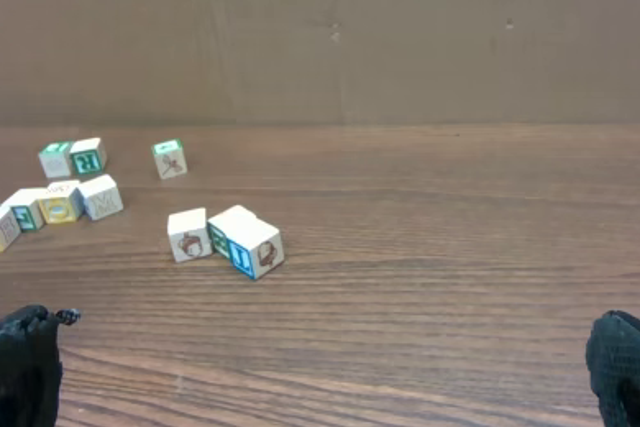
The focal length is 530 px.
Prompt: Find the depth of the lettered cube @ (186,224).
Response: 0.433 metres.

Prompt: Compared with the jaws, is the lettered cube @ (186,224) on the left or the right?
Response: Left.

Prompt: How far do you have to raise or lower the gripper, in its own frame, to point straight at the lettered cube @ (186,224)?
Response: Down by 0.169 metres.

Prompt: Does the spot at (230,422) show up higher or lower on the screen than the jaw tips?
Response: Lower.

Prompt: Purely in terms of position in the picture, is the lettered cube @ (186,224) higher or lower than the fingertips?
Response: Higher.

